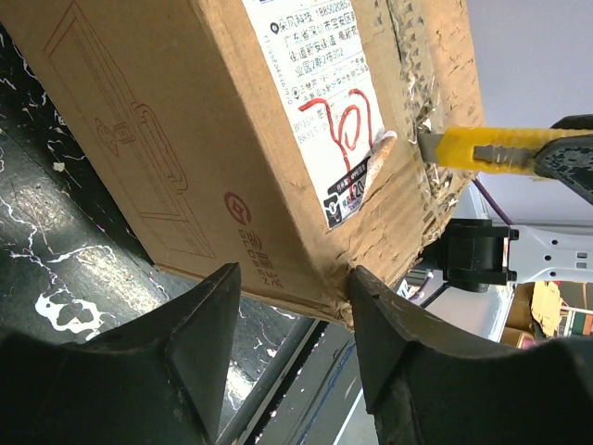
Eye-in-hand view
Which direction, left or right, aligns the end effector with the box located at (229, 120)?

left

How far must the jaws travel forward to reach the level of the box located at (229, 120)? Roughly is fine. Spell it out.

two centimetres

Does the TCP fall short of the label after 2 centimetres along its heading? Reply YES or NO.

YES

